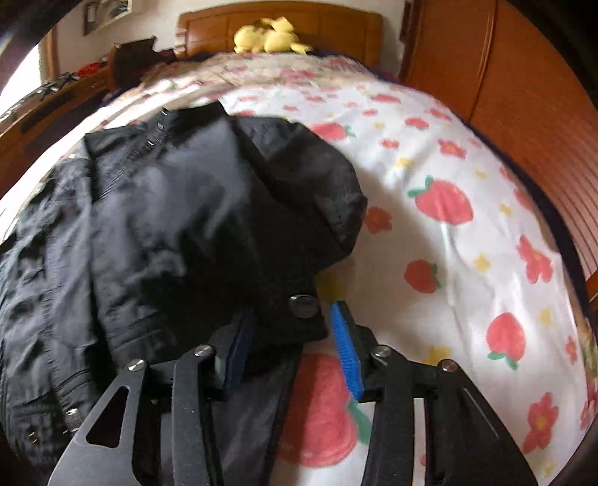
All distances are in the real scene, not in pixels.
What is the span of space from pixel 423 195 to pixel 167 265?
0.840 ft

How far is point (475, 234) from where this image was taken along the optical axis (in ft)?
0.614

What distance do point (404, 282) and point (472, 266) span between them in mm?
79

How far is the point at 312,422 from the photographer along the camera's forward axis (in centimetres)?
11.4

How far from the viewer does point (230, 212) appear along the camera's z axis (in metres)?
0.116

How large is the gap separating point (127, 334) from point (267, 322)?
85 mm

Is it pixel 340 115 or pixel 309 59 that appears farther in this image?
pixel 309 59

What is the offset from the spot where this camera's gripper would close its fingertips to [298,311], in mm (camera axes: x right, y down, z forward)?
(2, -3, -1)

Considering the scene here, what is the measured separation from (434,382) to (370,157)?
0.947 feet

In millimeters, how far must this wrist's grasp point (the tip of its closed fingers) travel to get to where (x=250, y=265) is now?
39

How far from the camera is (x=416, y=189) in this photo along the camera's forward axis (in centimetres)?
23.4

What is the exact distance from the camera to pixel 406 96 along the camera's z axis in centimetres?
45.3

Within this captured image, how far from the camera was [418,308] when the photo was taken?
0.509 feet

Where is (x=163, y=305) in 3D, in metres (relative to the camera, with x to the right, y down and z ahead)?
(-0.070, 0.028, 0.109)

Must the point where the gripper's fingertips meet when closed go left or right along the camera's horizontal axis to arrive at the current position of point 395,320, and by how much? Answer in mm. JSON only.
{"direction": "right", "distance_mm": 74}

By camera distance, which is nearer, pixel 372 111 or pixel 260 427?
pixel 260 427

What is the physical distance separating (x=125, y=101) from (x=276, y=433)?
1174mm

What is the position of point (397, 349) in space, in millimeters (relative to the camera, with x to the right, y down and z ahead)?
(72, 66, 139)

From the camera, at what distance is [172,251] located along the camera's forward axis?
0.111m

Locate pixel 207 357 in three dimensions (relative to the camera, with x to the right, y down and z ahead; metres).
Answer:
(-0.030, 0.037, 0.072)

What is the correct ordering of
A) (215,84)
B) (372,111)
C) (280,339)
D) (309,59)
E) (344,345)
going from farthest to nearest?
(309,59), (215,84), (372,111), (280,339), (344,345)

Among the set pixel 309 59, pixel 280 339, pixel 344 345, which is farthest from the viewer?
pixel 309 59

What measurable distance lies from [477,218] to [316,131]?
275 mm

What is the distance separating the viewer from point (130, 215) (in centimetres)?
11.8

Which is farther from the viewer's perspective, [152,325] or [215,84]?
[215,84]

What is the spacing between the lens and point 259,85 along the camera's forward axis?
1.991 ft

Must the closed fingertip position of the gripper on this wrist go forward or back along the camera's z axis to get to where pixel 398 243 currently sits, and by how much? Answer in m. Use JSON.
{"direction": "forward", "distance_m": 0.064}
